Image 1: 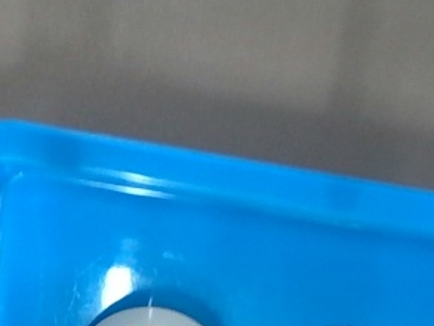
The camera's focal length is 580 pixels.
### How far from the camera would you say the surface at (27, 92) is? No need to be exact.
0.22 m

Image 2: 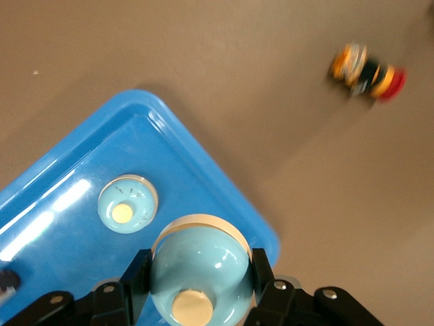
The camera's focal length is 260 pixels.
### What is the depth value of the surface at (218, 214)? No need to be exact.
0.33 m

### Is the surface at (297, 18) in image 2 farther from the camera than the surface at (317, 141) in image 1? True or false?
True

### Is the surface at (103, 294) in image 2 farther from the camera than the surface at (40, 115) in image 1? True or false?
False

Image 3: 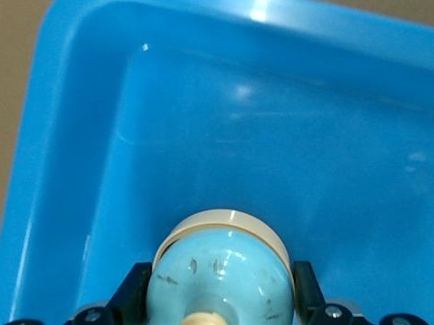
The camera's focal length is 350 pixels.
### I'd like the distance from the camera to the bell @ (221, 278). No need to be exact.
0.12 m

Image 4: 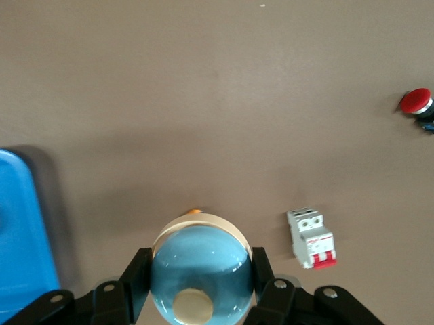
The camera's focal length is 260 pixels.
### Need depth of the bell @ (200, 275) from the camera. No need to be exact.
0.12 m

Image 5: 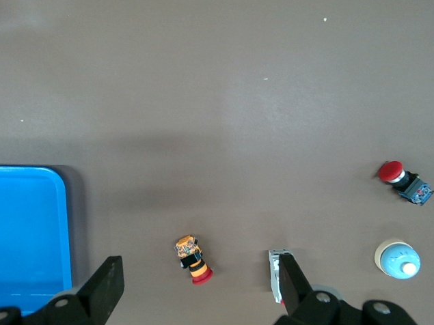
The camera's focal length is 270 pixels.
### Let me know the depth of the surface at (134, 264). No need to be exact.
0.47 m

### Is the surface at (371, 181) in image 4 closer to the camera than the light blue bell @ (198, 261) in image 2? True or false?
False

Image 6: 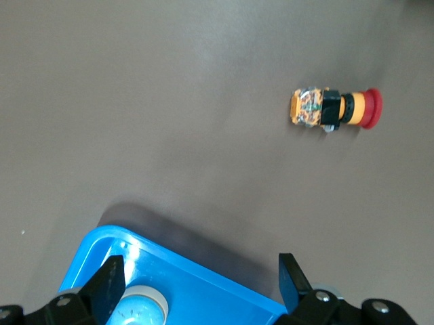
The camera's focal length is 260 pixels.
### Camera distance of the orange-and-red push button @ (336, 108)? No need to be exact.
0.24 m

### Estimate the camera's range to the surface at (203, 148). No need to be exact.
0.28 m

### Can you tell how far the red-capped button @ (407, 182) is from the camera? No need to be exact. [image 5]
0.42 m

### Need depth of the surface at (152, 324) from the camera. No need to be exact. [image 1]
0.22 m

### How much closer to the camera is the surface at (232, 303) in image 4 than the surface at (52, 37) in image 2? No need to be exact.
0.14 m

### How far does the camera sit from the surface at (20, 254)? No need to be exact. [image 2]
0.30 m

